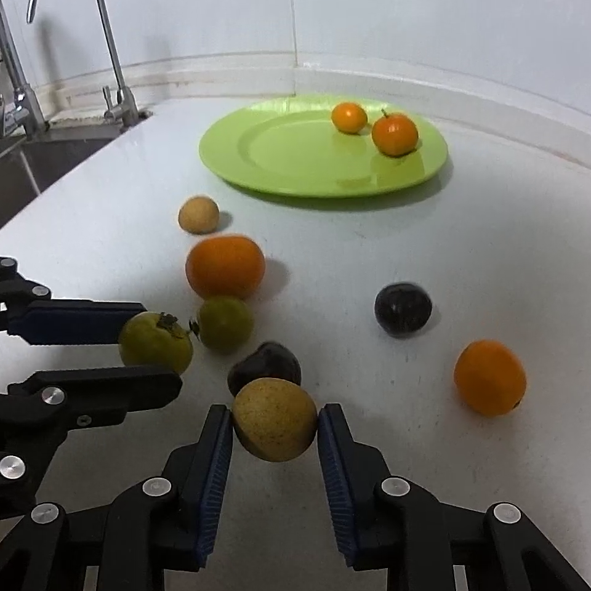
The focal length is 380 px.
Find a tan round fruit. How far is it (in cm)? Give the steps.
Location: (274, 413)
Endpoints: (274, 378), (274, 461)
Size in the image = 461 - 378 = 83 px
Physical size ≈ 2.6 cm
Depth = focal length × physical size / size in the image = 380 × 2.6 / 83 = 11.9 cm
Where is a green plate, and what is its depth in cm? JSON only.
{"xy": [281, 146], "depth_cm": 32.2}
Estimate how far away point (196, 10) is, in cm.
38.4
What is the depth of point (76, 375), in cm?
10.3
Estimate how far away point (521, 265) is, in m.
0.212
